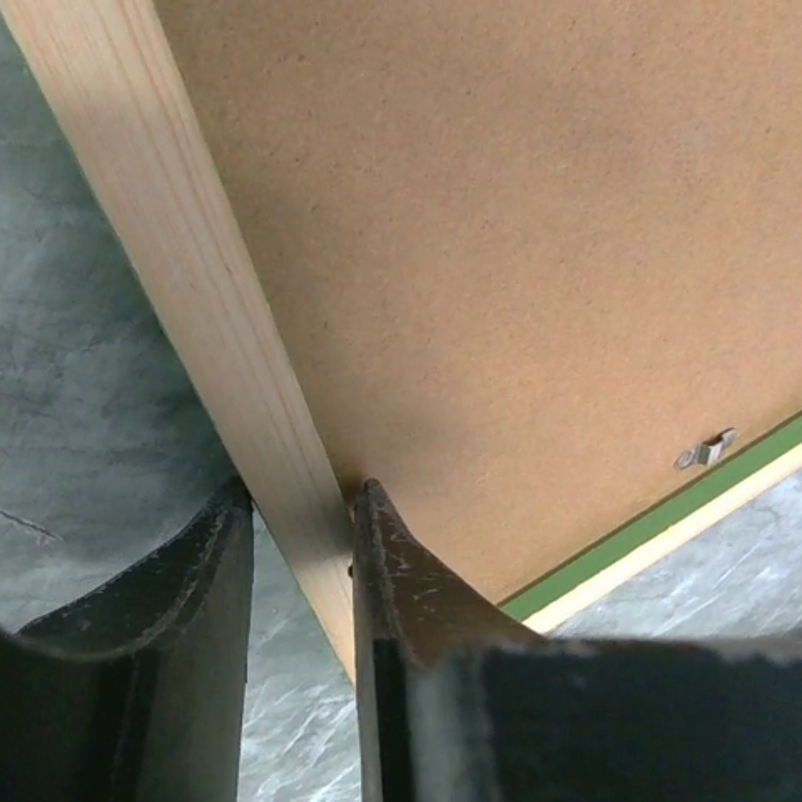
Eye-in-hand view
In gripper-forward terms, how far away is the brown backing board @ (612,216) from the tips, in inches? 1.4
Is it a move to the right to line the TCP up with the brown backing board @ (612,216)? Yes
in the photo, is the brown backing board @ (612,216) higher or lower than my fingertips Higher
